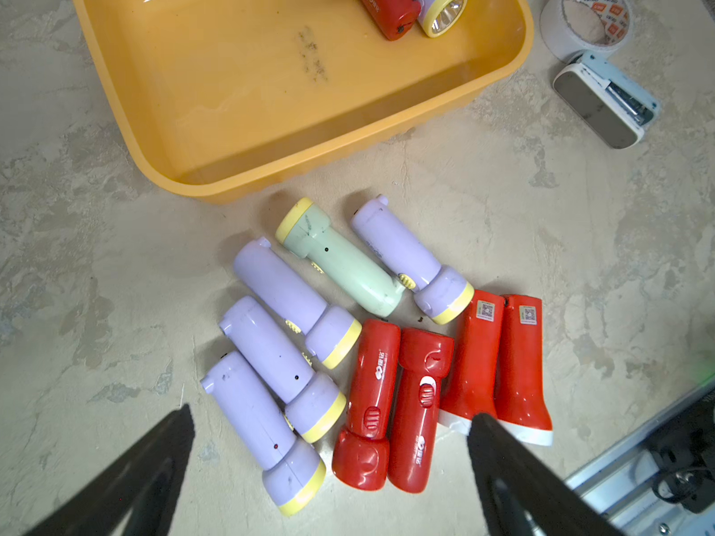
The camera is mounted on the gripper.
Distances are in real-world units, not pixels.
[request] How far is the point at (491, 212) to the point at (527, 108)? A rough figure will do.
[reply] About 12 cm.
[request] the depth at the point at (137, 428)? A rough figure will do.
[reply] About 24 cm.
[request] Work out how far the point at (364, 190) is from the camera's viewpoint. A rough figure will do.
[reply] About 30 cm.
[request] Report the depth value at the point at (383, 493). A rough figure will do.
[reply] About 27 cm.
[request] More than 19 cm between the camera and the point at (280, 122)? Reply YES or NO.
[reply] YES.
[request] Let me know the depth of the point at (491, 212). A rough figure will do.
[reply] About 32 cm.
